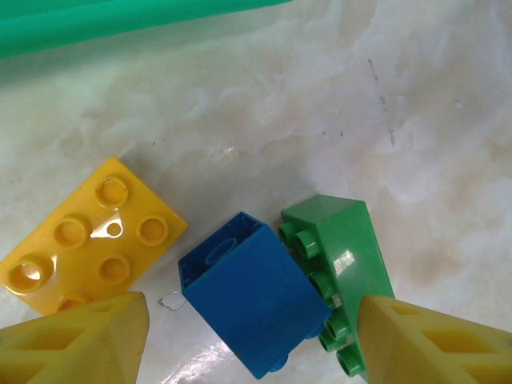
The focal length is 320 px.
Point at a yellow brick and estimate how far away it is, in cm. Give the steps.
Pixel: (104, 236)
Edge pixels: (32, 306), (151, 191)
Apparent span = √((151 − 32)² + (306 − 191)²) = 165 px
Actual span ≈ 4.7 cm
Depth = focal length × actual span / apparent span = 320 × 4.7 / 165 = 9.1 cm
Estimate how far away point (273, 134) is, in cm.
12.5
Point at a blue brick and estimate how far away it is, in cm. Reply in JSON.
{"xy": [242, 280], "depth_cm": 9.3}
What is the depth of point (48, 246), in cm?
9.0
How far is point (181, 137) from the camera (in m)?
0.116
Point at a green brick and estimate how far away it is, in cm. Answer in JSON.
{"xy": [328, 232], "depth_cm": 10.0}
